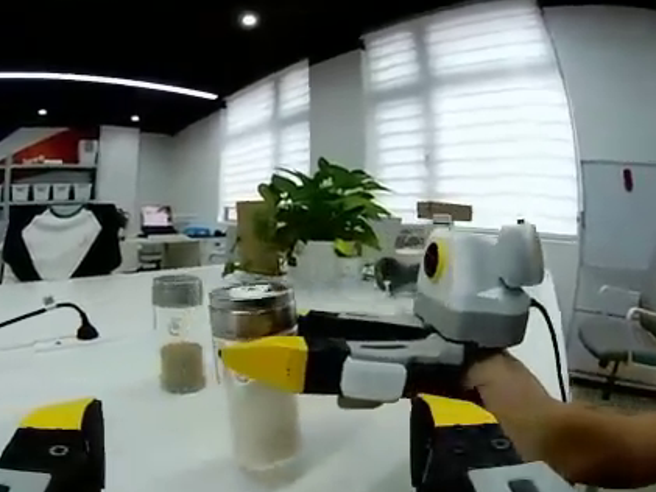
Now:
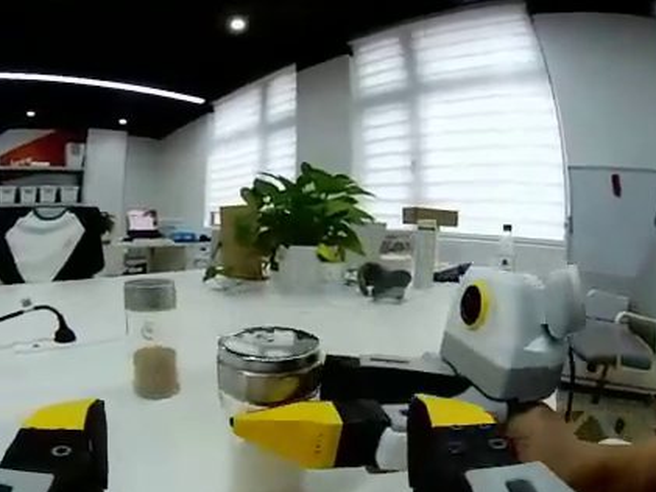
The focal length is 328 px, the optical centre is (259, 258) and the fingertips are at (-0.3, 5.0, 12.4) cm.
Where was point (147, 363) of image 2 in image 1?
[173, 358]
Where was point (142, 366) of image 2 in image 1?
[169, 361]
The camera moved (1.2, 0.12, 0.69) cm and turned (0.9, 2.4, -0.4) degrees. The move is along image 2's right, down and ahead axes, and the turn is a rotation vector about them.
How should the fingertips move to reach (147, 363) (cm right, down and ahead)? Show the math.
In image 1: (173, 358)
Lens distortion: too large to triangulate
Depth ~ 30.5 cm
Right of the camera ~ -11.3 cm
Down from the camera ~ 10.6 cm
From the fingertips = (right, down, depth) - fingertips = (-11.3, 10.6, 30.5) - (-0.3, 5.0, 12.4) = (-11.0, 5.6, 18.1) cm
Between the fingers? no
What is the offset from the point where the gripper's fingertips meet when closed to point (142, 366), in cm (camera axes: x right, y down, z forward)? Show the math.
In image 1: (169, 361)
Lens distortion: too large to triangulate
Depth ~ 30.6 cm
Right of the camera ~ -11.9 cm
Down from the camera ~ 11.0 cm
From the fingertips = (right, down, depth) - fingertips = (-11.9, 11.0, 30.6) - (-0.3, 5.0, 12.4) = (-11.6, 6.0, 18.2) cm
Between the fingers? no
